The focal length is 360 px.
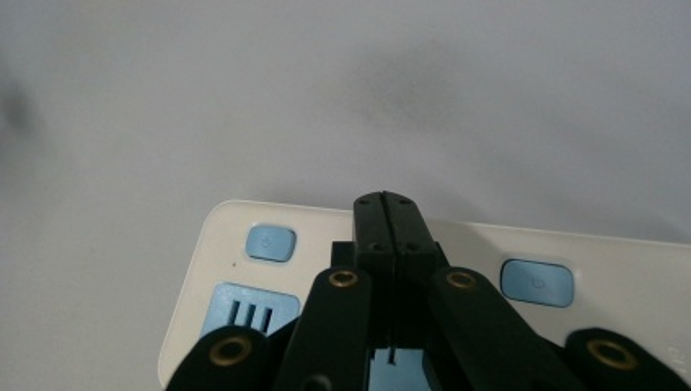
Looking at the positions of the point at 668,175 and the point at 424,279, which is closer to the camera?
the point at 424,279

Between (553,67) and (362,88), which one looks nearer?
(553,67)

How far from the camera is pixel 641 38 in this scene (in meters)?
0.141

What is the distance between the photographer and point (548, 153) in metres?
0.135

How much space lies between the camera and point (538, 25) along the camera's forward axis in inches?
6.20

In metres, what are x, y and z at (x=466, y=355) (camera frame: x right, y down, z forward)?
(0.018, 0.024, 0.052)

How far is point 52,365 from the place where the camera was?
17.0cm

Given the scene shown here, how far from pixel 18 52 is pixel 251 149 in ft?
0.916

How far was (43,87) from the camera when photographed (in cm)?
27.0

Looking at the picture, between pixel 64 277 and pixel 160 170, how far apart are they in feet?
0.250

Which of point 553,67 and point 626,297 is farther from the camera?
point 553,67

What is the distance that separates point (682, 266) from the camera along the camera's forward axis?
8.9 cm

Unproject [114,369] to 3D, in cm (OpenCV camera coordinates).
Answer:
(-10.4, 7.9, 15.9)

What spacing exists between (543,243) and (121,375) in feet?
0.587

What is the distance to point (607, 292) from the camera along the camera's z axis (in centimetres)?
9.1

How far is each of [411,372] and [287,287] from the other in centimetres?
5.2

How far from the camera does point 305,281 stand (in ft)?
0.378

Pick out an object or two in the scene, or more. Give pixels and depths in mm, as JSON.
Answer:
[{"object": "button", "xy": [269, 243], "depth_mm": 125}, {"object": "white power strip", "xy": [245, 237], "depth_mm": 129}]
